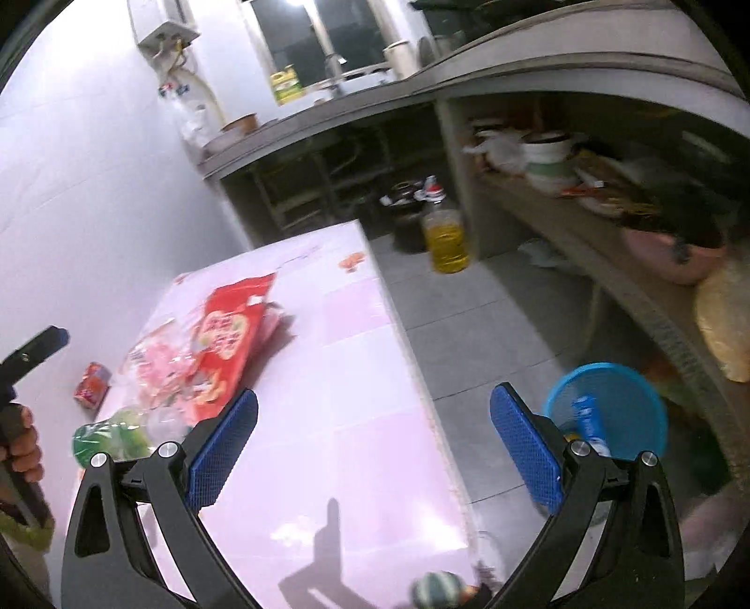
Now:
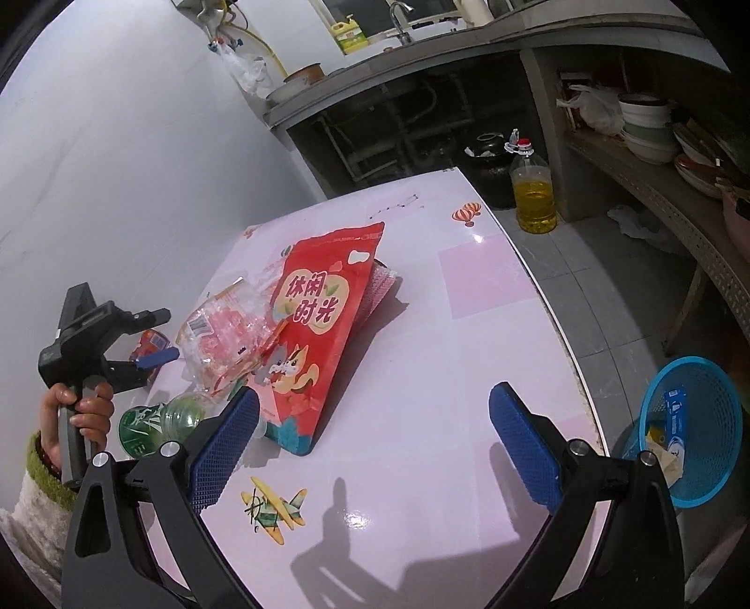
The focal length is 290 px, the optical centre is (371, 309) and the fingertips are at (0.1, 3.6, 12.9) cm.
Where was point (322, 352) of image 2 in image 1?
[228, 373]
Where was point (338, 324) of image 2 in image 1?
[239, 351]
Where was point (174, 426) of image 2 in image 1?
[120, 434]
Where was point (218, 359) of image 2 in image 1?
[153, 383]
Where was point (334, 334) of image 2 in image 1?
[236, 358]
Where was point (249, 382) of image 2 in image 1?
[177, 399]
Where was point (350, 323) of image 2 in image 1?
[247, 350]
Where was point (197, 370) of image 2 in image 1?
[136, 393]
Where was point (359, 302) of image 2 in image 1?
[254, 334]
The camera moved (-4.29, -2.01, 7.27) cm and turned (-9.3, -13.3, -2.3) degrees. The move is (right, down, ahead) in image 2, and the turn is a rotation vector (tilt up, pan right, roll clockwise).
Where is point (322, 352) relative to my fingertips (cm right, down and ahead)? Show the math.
In image 1: (228, 373)
Lens distortion: too large to triangulate
Estimated depth ~ 22.5 cm
Right of the camera = (x - centre x) * depth / focal length = (322 - 371) * 22.5 / 290 = -3.8 cm
Down from the camera = (y - centre y) * depth / focal length = (352 - 309) * 22.5 / 290 = 3.3 cm
From the fingertips = (right, down, depth) - fingertips = (-3.8, 3.3, 22.5) - (0.1, 3.6, 12.9) = (-3.9, -0.3, 9.6) cm
Would closing now pinch that exact spot? no
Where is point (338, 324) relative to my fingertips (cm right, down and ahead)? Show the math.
In image 1: (239, 351)
Lens distortion: too large to triangulate
Estimated depth ~ 22.9 cm
Right of the camera = (x - centre x) * depth / focal length = (338 - 371) * 22.9 / 290 = -2.6 cm
Down from the camera = (y - centre y) * depth / focal length = (324 - 309) * 22.9 / 290 = 1.2 cm
From the fingertips = (right, down, depth) - fingertips = (-2.6, 1.2, 22.9) - (0.1, 3.6, 12.9) = (-2.7, -2.4, 10.0) cm
Would closing now pinch that exact spot? no
